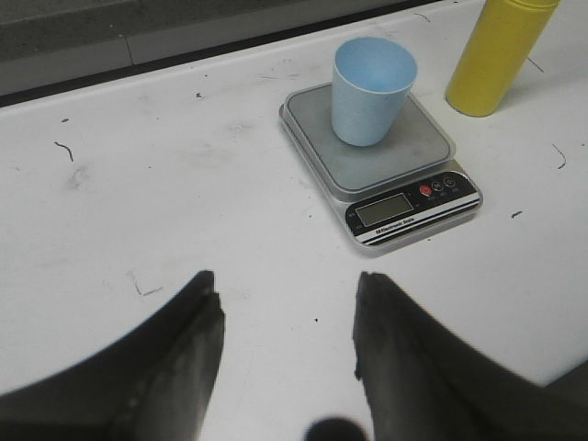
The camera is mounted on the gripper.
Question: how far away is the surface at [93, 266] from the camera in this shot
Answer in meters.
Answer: 0.401 meters

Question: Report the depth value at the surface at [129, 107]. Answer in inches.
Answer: 20.2 inches

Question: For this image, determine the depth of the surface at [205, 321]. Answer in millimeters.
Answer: 104 millimeters

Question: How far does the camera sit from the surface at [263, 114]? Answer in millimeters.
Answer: 523 millimeters

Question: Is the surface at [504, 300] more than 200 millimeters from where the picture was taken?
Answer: yes

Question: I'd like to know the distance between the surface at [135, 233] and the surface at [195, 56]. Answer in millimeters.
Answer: 265 millimeters

